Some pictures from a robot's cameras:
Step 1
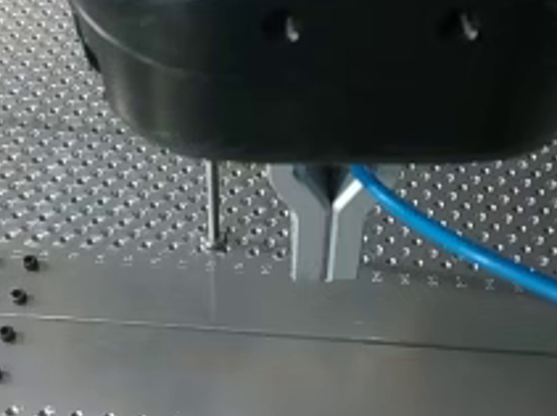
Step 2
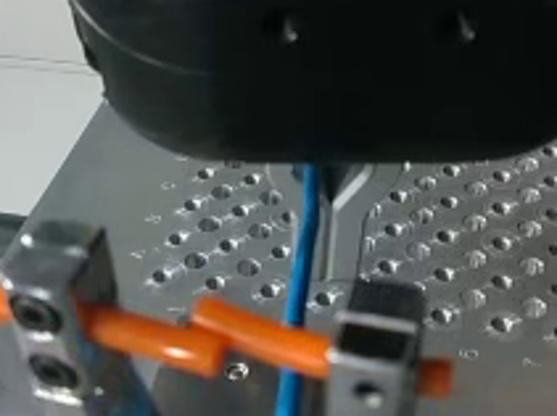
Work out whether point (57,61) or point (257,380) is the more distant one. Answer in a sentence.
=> Out of point (57,61) and point (257,380), the one further from the camera is point (57,61).
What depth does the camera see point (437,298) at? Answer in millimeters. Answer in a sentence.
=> The estimated depth of point (437,298) from the camera is 282 mm.
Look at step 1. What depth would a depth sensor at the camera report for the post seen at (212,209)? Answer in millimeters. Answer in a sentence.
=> The range from the camera to the post seen at (212,209) is 564 mm.
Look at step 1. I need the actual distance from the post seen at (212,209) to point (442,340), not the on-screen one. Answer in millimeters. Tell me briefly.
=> Straight-line distance, the post seen at (212,209) to point (442,340): 181 mm.
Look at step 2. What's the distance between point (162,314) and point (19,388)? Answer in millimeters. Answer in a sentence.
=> Going straight from point (162,314) to point (19,388) covers 52 mm.
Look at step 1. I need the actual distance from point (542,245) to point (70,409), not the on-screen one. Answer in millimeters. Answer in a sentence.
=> Point (70,409) lies at a distance from point (542,245) of about 357 mm.
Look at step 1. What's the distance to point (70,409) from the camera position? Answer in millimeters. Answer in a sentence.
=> From where the picture was taken, point (70,409) is about 496 mm away.
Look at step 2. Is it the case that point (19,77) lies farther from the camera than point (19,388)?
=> yes
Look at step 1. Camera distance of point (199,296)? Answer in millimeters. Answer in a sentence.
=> Point (199,296) appears at a camera distance of 558 mm.
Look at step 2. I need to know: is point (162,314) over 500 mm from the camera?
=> no
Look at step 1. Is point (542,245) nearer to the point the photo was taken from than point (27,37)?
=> yes
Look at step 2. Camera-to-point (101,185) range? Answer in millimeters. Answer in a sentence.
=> Point (101,185) has a depth from the camera of 331 mm.
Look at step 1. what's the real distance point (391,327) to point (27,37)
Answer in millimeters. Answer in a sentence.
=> The estimated distance from point (27,37) to point (391,327) is 442 mm.
